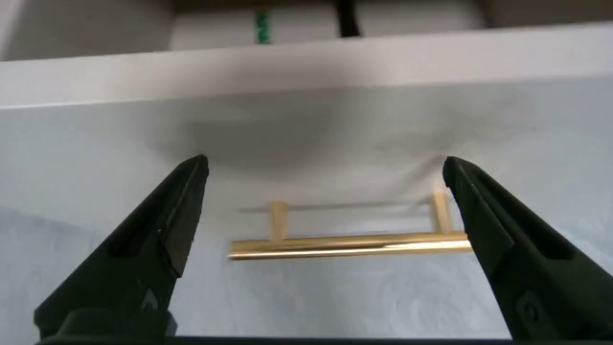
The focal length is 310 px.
The distance between the lens and the spot at <395, 324> is 222 mm.
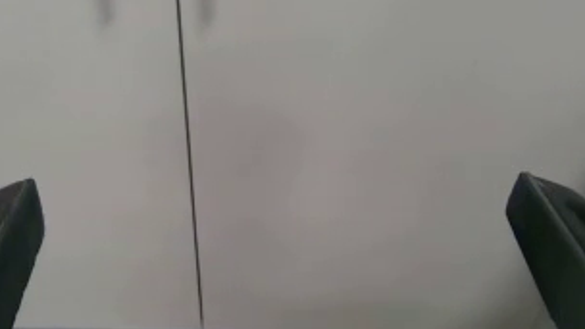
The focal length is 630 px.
The distance between the lens and the spot at <172, 12> is 486 mm.
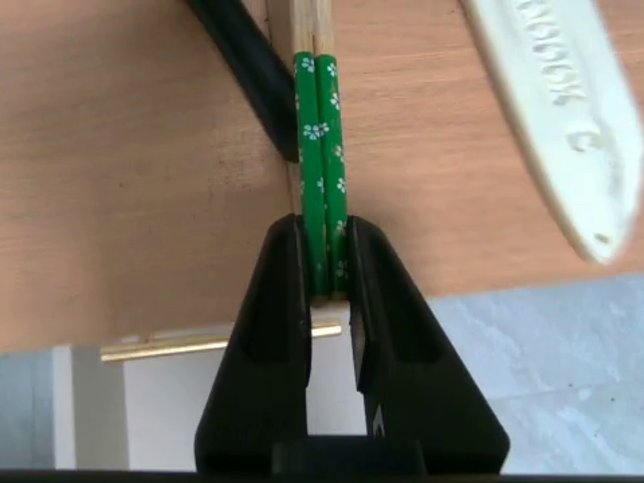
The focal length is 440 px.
The distance between the lens and the black-handled utensil located at <240, 67> is 157 mm.
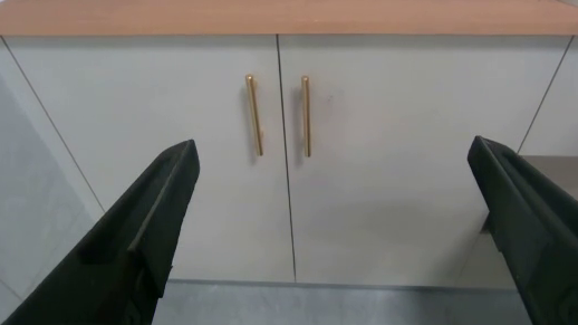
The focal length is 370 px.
The distance between the lens and the spot at <402, 76> is 489 mm.
